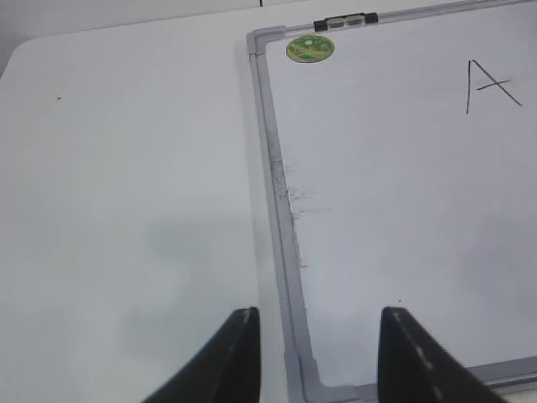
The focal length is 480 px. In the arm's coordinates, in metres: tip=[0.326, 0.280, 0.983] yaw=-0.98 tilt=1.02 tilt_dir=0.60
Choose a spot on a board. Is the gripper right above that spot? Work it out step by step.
Board: at (282, 194)
Where the gripper would land: below the image
Offset right in the image ≈ -0.034 m
Offset up in the image ≈ 0.225 m
Image right, in the arm's axes = (cos(yaw), sin(yaw)) = (cos(-0.98), sin(-0.98)) = (0.557, -0.830)
Image up, in the arm's axes = (-sin(yaw), cos(yaw)) = (0.830, 0.557)
Move = offset right * image right + offset up * image up = -0.034 * (0.557, -0.830) + 0.225 * (0.830, 0.557) = (0.168, 0.154) m
Goal = tip + move = (0.326, 0.280) + (0.168, 0.154) = (0.494, 0.434) m
Distance to move = sqrt(0.168^2 + 0.154^2) = 0.228 m
Lined up (within 0.02 m)? 0.228 >= 0.02, so no
